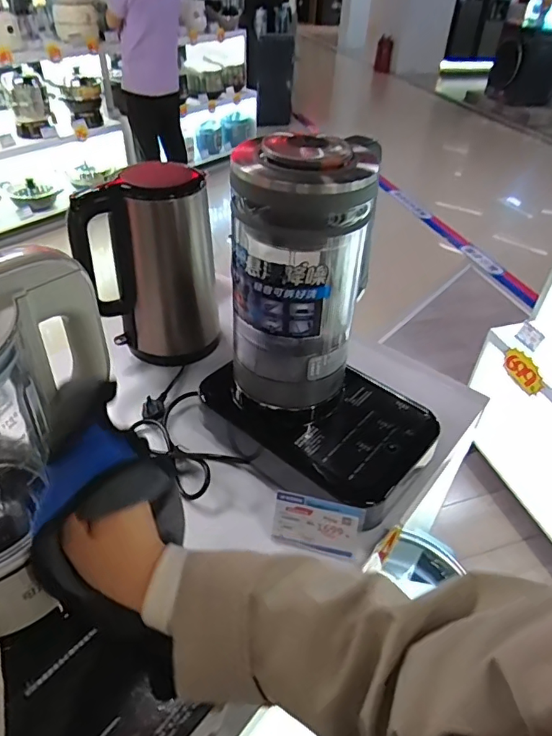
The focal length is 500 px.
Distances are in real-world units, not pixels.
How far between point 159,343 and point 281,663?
1.798 ft

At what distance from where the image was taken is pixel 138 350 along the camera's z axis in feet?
2.63

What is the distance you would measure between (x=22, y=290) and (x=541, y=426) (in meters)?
1.54

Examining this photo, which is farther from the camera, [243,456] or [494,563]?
[494,563]

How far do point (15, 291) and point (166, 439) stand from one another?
38.1 cm

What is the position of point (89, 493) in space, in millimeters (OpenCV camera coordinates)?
(-140, 94, 372)

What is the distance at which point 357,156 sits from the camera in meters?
0.50

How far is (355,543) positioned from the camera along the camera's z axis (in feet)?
1.85

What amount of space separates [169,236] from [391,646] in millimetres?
579

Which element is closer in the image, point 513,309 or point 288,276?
point 288,276

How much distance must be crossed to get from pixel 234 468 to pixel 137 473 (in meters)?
0.26

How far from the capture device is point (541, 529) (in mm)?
1559

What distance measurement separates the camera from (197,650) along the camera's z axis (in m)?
0.36

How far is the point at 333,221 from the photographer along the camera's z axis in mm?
499

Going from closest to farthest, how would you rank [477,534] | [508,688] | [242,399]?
[508,688], [242,399], [477,534]

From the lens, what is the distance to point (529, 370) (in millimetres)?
1497

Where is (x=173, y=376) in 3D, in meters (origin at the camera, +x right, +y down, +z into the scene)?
(-0.165, 0.014, 0.798)

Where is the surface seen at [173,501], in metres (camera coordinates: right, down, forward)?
(-0.104, 0.134, 0.501)

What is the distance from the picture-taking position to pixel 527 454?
1.58m

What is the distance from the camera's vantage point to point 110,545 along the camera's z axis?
368 mm

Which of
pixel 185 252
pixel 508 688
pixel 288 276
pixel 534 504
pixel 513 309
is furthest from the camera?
pixel 513 309

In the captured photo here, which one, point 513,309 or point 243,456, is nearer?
point 243,456

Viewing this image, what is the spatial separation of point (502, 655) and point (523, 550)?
1.59m
